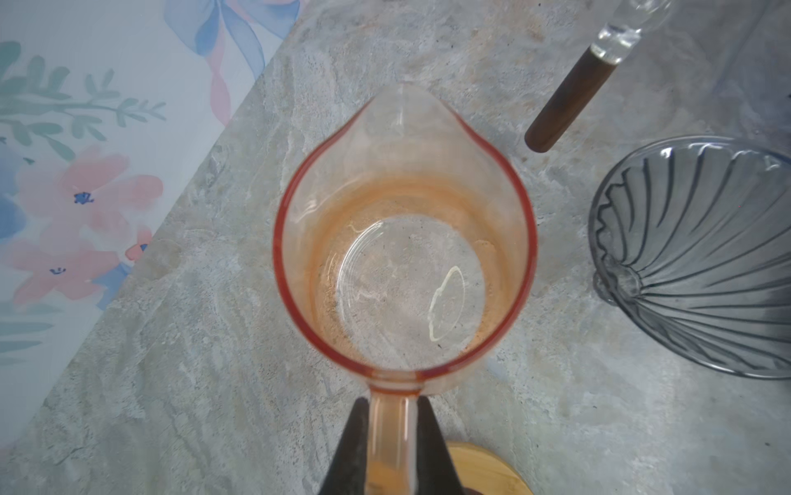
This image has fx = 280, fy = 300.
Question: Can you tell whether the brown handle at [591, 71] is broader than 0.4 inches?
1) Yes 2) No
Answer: 1)

